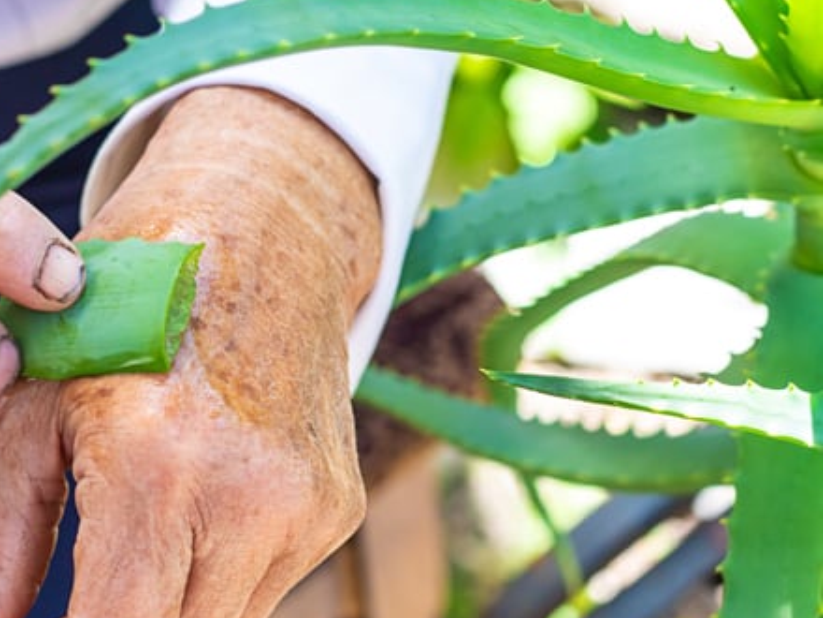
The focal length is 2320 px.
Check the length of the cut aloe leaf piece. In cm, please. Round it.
5

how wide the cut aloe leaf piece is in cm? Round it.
3

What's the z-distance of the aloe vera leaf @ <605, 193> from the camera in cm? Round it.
58

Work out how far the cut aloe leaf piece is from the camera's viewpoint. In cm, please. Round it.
53

